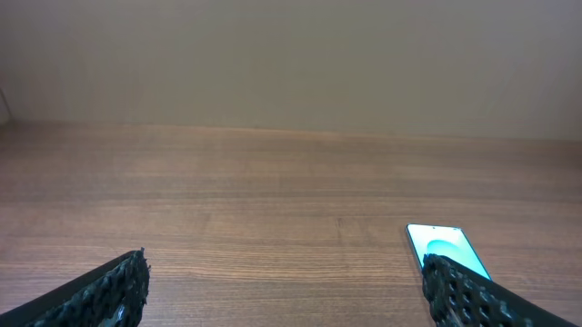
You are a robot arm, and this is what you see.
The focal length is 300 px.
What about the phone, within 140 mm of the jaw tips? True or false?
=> false
